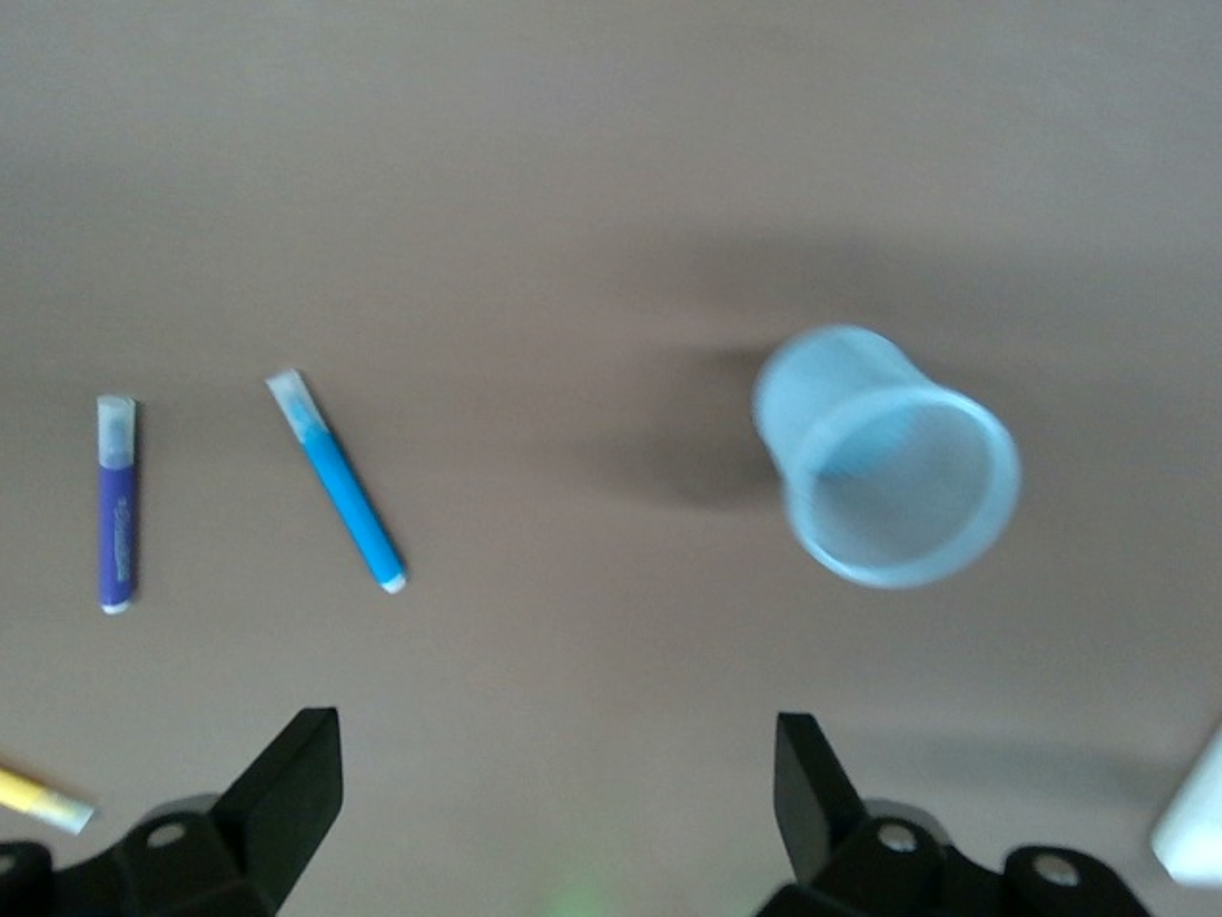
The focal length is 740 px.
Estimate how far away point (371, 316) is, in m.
0.357
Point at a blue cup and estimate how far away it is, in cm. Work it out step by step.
Location: (890, 478)
Endpoints: (756, 382), (990, 547)
Size in pixels = sqrt((990 - 756)^2 + (547 - 382)^2) = 286 px
Real size: about 13.2 cm
Distance from the camera = focal length * real size / size in pixels = 740 * 13.2 / 286 = 34.2 cm
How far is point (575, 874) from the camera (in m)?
0.542
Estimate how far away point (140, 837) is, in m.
0.104
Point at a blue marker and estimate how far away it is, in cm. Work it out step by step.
Location: (340, 482)
Endpoints: (280, 372), (400, 589)
Size in pixels = sqrt((400 - 280)^2 + (589 - 372)^2) = 248 px
Real size: about 13.5 cm
Distance from the camera = focal length * real size / size in pixels = 740 * 13.5 / 248 = 40.3 cm
